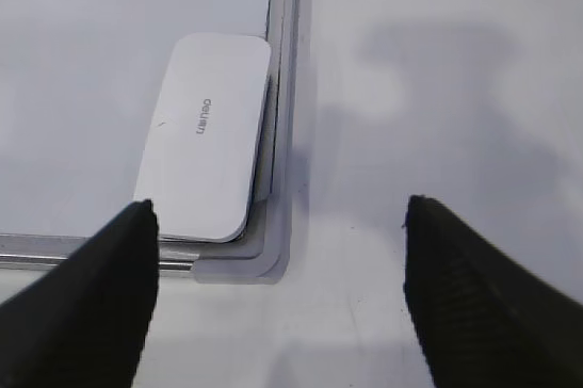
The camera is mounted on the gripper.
Q: 10 cm forward along the gripper axis — would that still leave it short of the eraser seen at 208,134?
[a] No
[b] Yes
A: b
Q: Is the eraser seen at 208,134 to the gripper's left or to its right?
[a] left
[b] right
A: a
